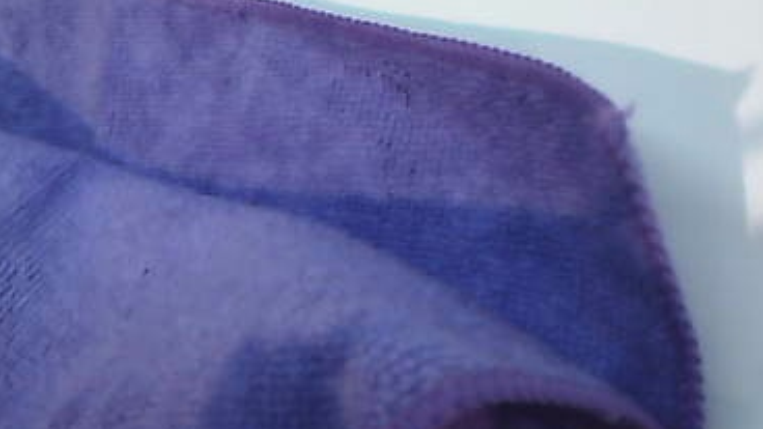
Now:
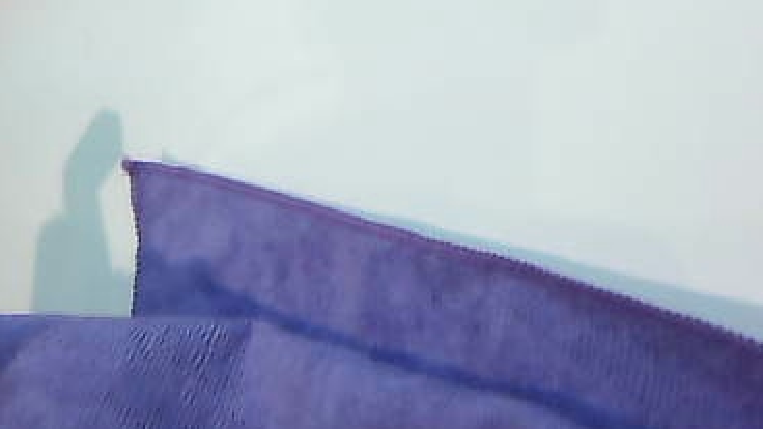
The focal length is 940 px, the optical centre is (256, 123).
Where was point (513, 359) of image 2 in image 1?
[262, 114]
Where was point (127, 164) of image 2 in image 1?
out of view
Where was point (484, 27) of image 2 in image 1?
out of view
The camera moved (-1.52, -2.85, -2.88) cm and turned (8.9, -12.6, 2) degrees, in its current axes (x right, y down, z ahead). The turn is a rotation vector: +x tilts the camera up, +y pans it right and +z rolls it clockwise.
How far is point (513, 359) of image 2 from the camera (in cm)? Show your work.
Match in image 1: (262, 114)
Lens distortion: small
Corrected for the turn = (262, 114) rotated by (-8.9, 12.6, -2) degrees = (476, 259)
Parallax in y = 259 - 359 = -100 px
Pixels from centre = 259 - 123 = 136 px
Depth = (focal length · move down - pixels from centre · move ahead) / parallax = (940 · (-2.85) - 136 · (-2.88)) / (-100) = (-2679 - (-391.68)) / (-100) = -2287.32 / (-100) = 22.9 cm
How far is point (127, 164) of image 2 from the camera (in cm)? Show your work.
Match in image 1: out of view, so can't triangulate
Depth by eye ≈ 38.5 cm
